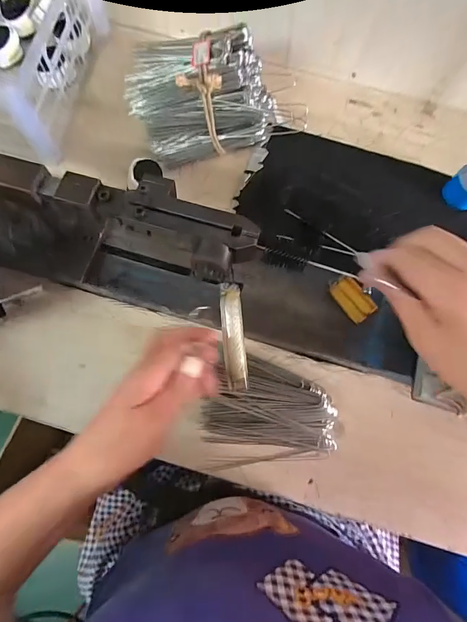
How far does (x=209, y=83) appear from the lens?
0.421 metres

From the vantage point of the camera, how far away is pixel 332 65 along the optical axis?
1.719 feet

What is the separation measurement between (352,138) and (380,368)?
13.29 inches

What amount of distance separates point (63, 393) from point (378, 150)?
20.86 inches

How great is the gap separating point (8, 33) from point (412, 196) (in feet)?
2.021

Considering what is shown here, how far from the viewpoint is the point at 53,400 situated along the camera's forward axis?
392 millimetres

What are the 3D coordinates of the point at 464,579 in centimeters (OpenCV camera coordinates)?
(32.4, 37.7, 49.2)

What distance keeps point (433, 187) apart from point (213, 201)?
310 millimetres

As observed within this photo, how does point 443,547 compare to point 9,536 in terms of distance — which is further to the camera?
point 443,547

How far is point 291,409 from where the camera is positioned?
397 millimetres

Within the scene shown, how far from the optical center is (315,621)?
0.647 feet

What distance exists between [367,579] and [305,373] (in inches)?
8.40

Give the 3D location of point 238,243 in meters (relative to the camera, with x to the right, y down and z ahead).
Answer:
(0.004, -0.055, 0.288)

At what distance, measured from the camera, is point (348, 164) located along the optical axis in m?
0.497

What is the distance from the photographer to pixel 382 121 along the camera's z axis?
1.743 ft

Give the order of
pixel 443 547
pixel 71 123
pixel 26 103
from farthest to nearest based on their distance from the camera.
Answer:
pixel 71 123
pixel 26 103
pixel 443 547

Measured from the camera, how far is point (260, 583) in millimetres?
215

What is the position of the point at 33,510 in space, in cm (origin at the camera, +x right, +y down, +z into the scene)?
(-12.7, 12.6, 22.3)

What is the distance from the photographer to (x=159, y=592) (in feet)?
0.646

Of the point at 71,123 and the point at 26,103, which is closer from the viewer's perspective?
the point at 26,103

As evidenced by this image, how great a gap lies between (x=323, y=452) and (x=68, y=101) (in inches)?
22.76

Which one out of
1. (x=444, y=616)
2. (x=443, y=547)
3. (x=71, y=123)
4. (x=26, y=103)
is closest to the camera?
(x=444, y=616)
